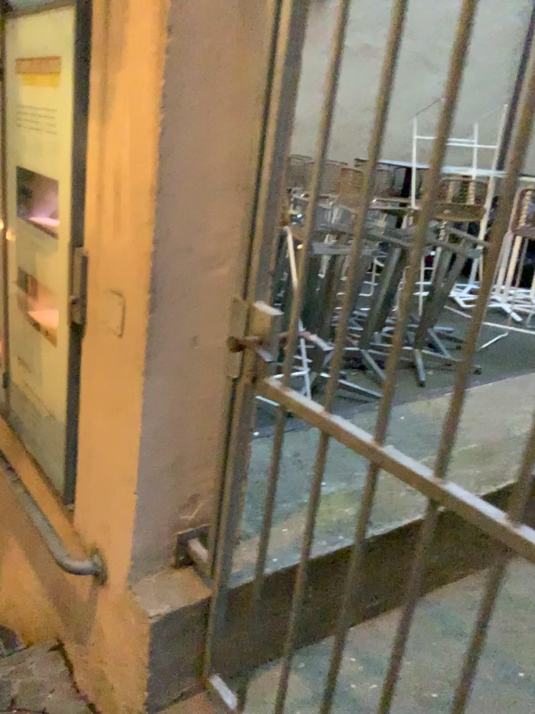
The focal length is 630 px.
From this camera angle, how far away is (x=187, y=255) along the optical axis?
1347 millimetres

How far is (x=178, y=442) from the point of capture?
4.94 feet

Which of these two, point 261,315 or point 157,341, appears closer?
point 261,315

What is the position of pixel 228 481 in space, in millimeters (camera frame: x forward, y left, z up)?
(1394, 86, -274)

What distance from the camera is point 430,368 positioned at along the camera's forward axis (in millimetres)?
3405

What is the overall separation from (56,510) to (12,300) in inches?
27.7

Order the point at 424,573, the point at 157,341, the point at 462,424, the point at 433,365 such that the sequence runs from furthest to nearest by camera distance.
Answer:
1. the point at 433,365
2. the point at 462,424
3. the point at 424,573
4. the point at 157,341

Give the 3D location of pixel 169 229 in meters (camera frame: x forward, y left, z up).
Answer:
(1.30, 0.20, 0.27)

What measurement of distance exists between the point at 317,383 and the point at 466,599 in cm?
107

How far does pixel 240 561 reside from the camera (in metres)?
1.65

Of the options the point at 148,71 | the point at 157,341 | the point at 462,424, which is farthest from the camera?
the point at 462,424

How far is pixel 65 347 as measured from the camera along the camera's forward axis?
166cm

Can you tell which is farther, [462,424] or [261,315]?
[462,424]

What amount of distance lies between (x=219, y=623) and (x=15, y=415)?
1046 mm

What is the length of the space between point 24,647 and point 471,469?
1706 millimetres

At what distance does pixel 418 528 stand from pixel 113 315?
3.81ft

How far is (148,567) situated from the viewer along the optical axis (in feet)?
5.14

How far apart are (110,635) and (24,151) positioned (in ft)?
4.33

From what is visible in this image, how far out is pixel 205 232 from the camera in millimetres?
1351

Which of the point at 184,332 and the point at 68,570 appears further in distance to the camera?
the point at 68,570

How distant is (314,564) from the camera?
1.80 metres

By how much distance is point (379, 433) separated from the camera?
168 centimetres

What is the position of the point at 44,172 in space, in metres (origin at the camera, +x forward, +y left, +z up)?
(1.66, 0.59, 0.49)
